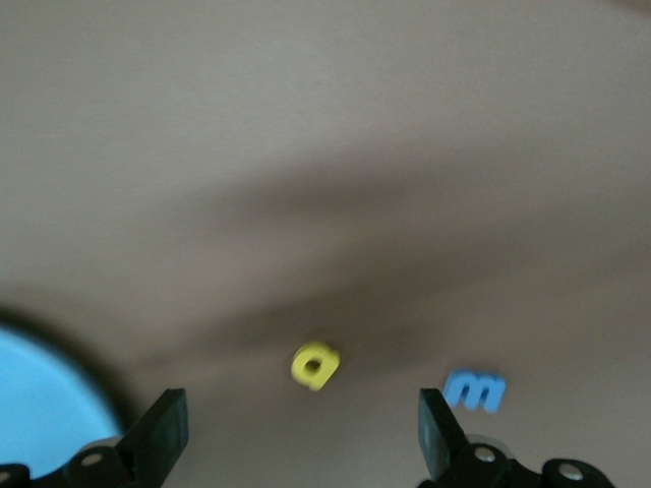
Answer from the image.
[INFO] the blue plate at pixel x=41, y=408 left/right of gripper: left
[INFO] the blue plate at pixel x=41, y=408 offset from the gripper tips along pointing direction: 6.6 cm
